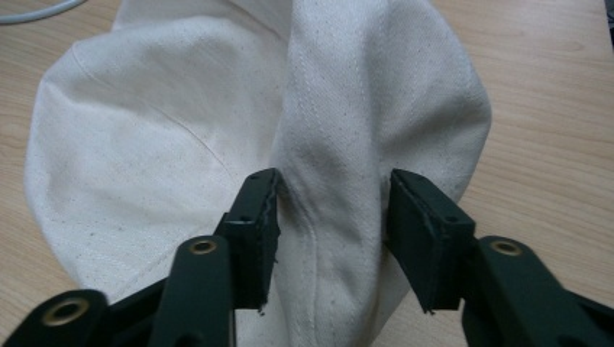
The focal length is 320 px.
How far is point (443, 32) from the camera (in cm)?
9.8
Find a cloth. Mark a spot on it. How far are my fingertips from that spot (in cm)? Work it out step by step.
Where the fingertips would meet: pixel (331, 191), depth ≈ 11.2 cm
Cloth: pixel (325, 90), depth ≈ 8.5 cm
Ahead = object depth - fingertip depth = 8.5 - 11.2 = -2.7 cm
Right of the fingertips ≈ -0.4 cm
Down from the fingertips ≈ -2.9 cm
Distance = sqrt(ahead^2 + right^2 + down^2) = sqrt((-2.7)^2 + (-0.4)^2 + (-2.9)^2) = 4.0 cm
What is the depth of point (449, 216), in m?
0.071
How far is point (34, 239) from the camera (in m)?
0.162
